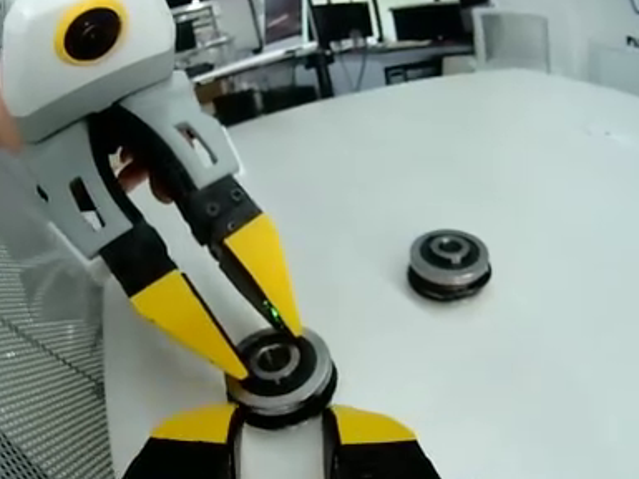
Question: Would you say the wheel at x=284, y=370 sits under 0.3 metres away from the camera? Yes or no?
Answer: Yes.

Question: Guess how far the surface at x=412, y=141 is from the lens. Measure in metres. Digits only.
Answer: 0.371

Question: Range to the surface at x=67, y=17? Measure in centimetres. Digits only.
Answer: 7.5

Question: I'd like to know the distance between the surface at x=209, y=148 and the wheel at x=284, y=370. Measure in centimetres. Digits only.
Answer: 9.2

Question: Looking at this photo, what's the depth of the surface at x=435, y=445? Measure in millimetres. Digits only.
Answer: 105

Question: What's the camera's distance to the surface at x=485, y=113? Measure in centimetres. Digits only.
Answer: 45.0

